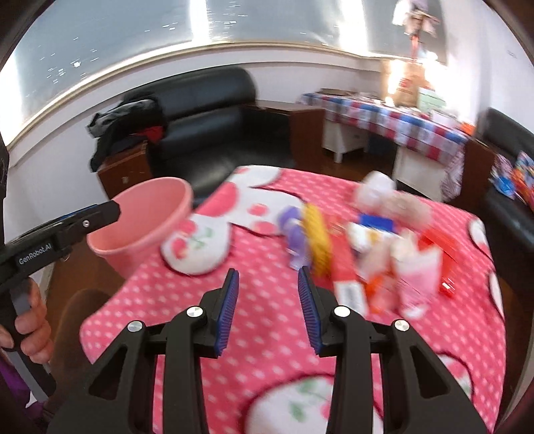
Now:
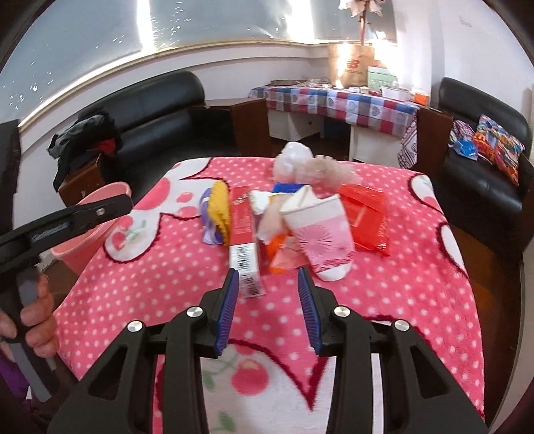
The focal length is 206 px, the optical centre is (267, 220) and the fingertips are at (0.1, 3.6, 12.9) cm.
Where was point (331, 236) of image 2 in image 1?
[423, 282]
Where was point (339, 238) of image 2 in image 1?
[428, 283]
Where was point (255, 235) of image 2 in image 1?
[355, 272]
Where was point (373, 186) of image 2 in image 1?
[441, 227]
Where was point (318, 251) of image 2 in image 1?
[409, 293]
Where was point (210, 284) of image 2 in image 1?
[299, 316]
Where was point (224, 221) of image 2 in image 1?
[326, 253]
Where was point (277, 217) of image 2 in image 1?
[384, 259]
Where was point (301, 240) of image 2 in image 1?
[401, 284]
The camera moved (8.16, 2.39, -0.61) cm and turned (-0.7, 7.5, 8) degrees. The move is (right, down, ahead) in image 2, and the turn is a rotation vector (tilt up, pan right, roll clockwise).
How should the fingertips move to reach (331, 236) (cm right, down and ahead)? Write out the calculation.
Same point in image 1: (423, 282)
Lens distortion: too large to triangulate
Depth by eye ≈ 17.5 cm
Right of the camera ≈ 5.6 cm
Down from the camera ≈ 1.4 cm
From the fingertips = (right, down, depth) - fingertips = (5.6, 1.4, 17.5) - (0.1, 3.6, 12.9) = (5.5, -2.2, 4.6) cm
Between the fingers? no
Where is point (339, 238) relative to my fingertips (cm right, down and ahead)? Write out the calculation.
Same point in image 1: (428, 283)
Lens distortion: too large to triangulate
Depth by eye ≈ 17.6 cm
Right of the camera ≈ 6.4 cm
Down from the camera ≈ 1.6 cm
From the fingertips = (right, down, depth) - fingertips = (6.4, 1.6, 17.6) - (0.1, 3.6, 12.9) = (6.3, -2.0, 4.7) cm
Between the fingers? no
